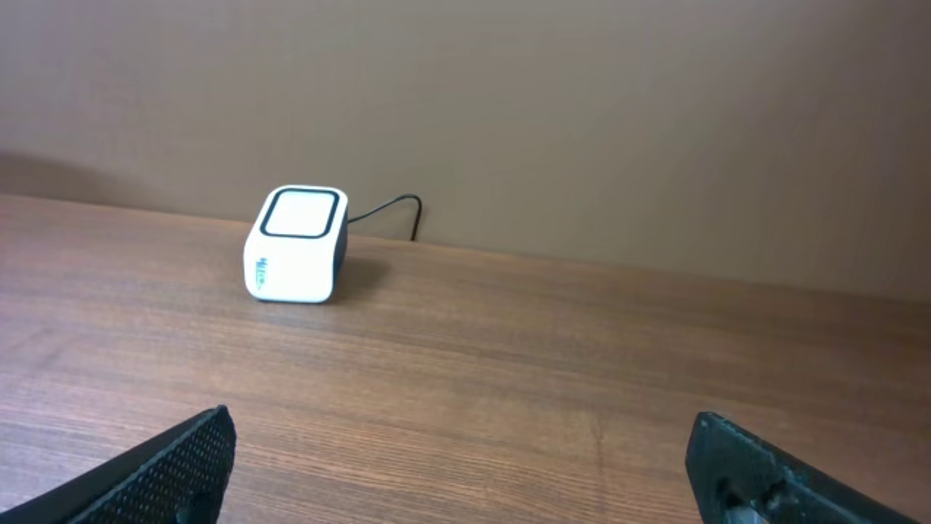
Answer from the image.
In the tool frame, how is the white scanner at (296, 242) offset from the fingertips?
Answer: left by 6.5 in, down by 4.2 in, forward by 14.1 in
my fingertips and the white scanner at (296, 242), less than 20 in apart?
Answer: yes
